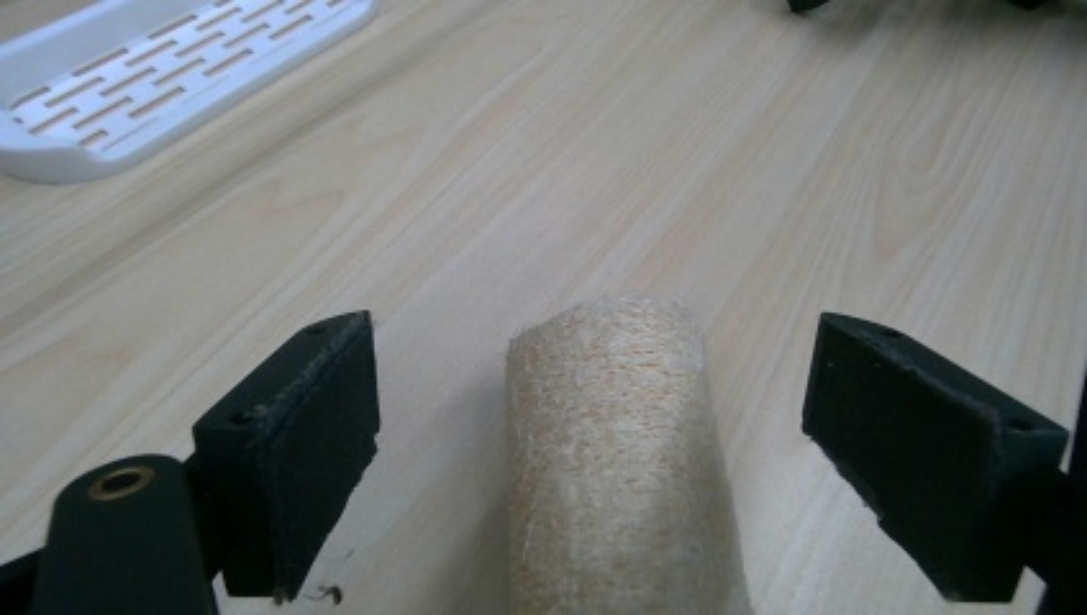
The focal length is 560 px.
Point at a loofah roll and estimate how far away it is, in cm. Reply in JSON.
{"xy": [624, 544], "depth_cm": 9.9}
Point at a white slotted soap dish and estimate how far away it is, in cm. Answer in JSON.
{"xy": [119, 78], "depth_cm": 21.5}
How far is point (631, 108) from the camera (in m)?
0.227
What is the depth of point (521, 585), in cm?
10.6
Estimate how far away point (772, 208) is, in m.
0.204
